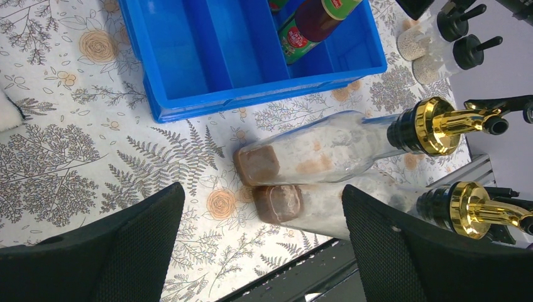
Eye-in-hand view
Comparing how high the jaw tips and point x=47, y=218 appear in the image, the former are higher.
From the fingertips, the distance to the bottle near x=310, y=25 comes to 255 millimeters.
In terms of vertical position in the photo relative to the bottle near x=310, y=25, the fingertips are further down.
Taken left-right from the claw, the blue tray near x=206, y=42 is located 76 millimeters to the left.
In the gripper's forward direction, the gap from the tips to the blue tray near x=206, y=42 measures 247 millimeters.
